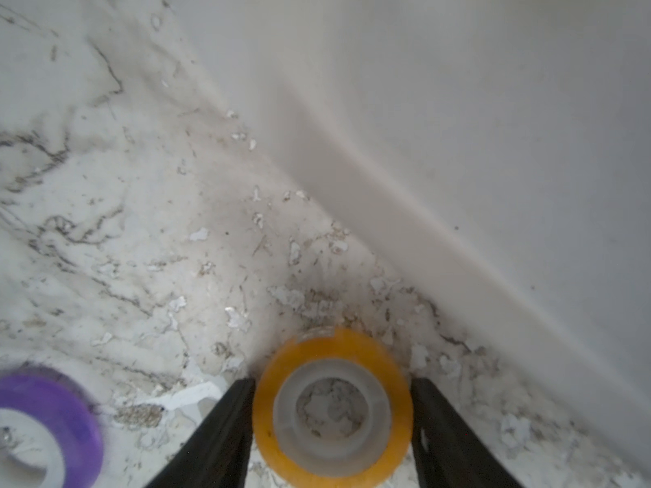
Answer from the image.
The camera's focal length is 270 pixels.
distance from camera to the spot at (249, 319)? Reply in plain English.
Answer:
From where the picture was taken, the spot at (249, 319) is about 9.6 cm away.
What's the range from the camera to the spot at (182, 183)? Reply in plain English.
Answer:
Seen from the camera, the spot at (182, 183) lies at a depth of 8.9 cm.
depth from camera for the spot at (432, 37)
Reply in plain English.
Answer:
From the viewpoint of this photo, the spot at (432, 37) is 8.0 cm away.
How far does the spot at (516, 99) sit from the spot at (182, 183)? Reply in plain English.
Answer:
In the real scene, the spot at (182, 183) and the spot at (516, 99) are separated by 10.6 cm, point to point.
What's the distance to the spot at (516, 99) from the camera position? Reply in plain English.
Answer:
Looking through the camera, the spot at (516, 99) is about 8.1 cm away.
